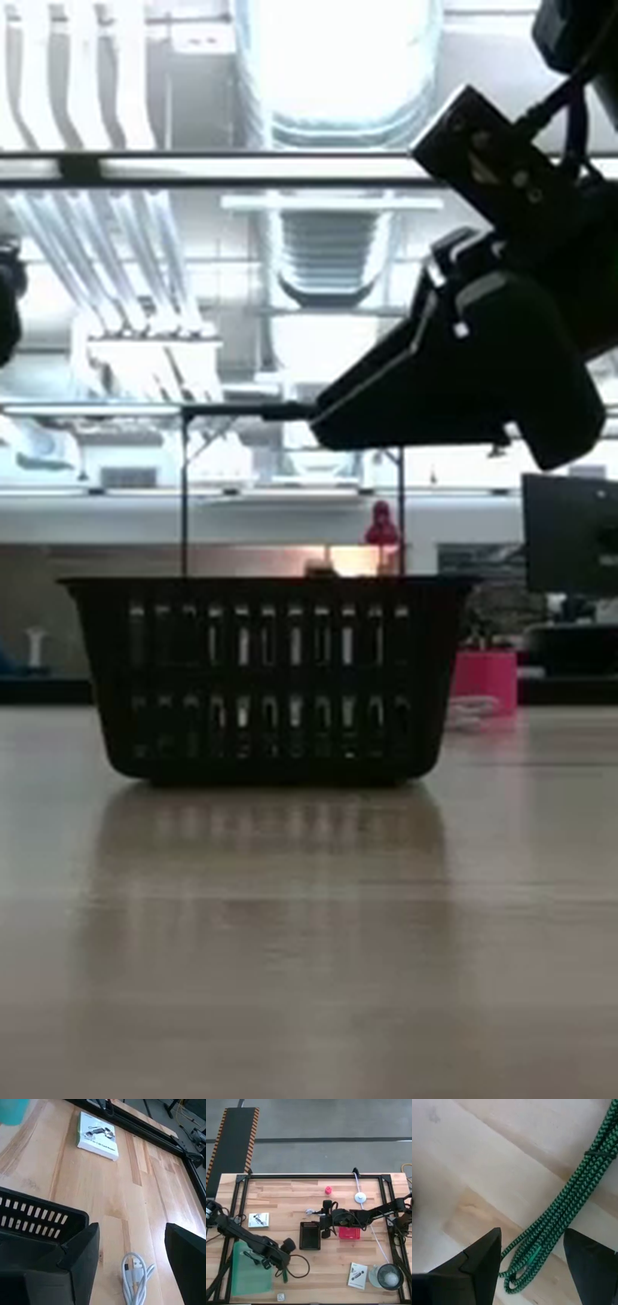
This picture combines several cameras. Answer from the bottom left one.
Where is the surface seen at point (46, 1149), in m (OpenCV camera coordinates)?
(-0.092, -0.086, 0.310)

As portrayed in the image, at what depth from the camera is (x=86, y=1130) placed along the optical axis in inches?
14.66

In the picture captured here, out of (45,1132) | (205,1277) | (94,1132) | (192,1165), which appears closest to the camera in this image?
(205,1277)

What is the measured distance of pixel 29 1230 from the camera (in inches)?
8.27

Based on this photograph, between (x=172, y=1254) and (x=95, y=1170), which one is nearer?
(x=172, y=1254)

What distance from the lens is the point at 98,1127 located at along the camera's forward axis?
15.75 inches

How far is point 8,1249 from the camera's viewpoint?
196 millimetres

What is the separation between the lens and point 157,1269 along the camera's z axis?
0.268m

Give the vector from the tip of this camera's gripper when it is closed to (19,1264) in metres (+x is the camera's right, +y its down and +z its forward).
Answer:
(-0.103, 0.045, 0.084)

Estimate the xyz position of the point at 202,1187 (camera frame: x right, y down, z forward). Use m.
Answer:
(0.260, -0.038, 0.467)

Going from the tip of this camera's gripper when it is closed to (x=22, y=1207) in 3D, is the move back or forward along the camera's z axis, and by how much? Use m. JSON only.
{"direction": "forward", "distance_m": 0.091}

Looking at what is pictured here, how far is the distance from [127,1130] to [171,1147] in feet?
0.486

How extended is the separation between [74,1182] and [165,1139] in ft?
1.274

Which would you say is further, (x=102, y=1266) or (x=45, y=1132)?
(x=45, y=1132)

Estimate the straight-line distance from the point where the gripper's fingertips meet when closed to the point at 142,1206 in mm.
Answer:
237

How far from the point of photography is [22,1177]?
0.849 feet

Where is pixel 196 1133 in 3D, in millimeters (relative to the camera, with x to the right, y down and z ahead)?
(1853, -1356, 3516)

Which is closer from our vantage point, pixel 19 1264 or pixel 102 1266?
pixel 19 1264

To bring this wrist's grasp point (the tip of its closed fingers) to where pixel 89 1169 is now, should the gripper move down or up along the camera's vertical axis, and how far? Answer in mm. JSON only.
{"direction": "up", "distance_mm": 75}

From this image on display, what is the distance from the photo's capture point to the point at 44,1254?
20.8cm

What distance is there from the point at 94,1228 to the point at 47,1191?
18.3 centimetres

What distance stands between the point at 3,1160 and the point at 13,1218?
0.355 feet

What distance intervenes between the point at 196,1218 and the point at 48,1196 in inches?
12.47

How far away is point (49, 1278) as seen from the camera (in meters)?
0.044

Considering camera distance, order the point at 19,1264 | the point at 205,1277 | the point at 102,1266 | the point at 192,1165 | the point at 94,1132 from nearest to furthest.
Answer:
the point at 205,1277 → the point at 19,1264 → the point at 102,1266 → the point at 94,1132 → the point at 192,1165

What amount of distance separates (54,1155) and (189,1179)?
37.4cm

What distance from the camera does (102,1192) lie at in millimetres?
311
